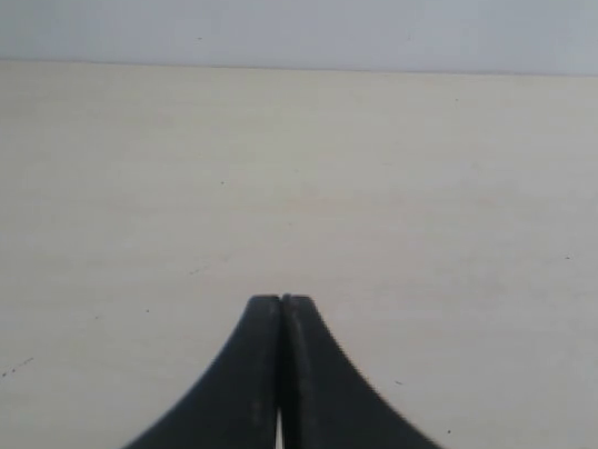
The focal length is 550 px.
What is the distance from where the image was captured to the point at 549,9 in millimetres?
656

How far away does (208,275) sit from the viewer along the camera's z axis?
372mm

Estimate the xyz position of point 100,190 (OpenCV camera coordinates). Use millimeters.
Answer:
(-160, -27, 436)

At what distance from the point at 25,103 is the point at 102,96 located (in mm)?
75

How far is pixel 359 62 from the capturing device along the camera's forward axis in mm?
669

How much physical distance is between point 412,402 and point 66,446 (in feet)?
0.59

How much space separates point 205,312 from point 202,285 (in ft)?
0.08

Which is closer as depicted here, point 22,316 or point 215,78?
point 22,316

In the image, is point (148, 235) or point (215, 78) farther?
point (215, 78)

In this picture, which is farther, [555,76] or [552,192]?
[555,76]

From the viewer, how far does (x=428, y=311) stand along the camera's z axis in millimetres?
365

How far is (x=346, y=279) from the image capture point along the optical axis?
381 mm

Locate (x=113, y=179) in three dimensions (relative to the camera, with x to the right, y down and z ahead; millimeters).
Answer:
(-154, -37, 450)

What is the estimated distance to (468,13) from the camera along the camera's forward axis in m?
0.65

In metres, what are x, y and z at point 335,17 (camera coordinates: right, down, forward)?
(0.042, -0.241, 0.625)

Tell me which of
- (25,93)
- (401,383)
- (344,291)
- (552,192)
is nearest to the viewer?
(401,383)

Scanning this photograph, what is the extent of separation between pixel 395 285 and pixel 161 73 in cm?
39.2

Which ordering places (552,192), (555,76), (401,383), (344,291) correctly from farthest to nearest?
1. (555,76)
2. (552,192)
3. (344,291)
4. (401,383)

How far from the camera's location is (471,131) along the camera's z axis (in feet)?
1.87

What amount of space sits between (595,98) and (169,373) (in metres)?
0.60

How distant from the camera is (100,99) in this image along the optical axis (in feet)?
1.83

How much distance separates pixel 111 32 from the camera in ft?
1.98

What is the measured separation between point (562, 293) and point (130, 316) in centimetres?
29.0
